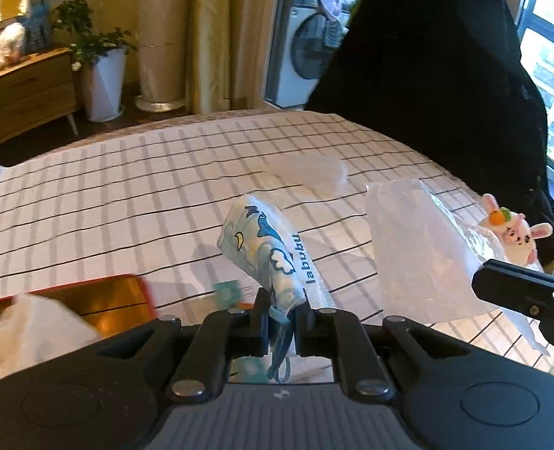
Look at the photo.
> How much distance separates the camera from pixel (418, 21)?
58.1 centimeters
> Figure out whether pixel (219, 79) or pixel (217, 367) is nearer the camera.
pixel (217, 367)
> the depth at pixel (236, 336)?
9.5 centimeters
> Between pixel (25, 232) and pixel (322, 107), how much farther out is the latter?
48.4 centimeters
> What's the distance to pixel (34, 191) from the camera position?
38.5 centimeters
> how far is it pixel (25, 232) to pixel (322, 107)
75.0 centimeters
